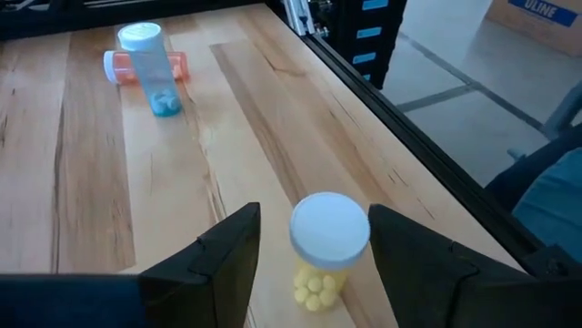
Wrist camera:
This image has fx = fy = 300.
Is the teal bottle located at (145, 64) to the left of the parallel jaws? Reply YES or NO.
YES
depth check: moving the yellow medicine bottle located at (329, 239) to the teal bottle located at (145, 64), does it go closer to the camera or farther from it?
farther
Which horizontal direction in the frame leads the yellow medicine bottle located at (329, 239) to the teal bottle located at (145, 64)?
left
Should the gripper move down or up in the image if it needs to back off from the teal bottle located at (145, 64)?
down
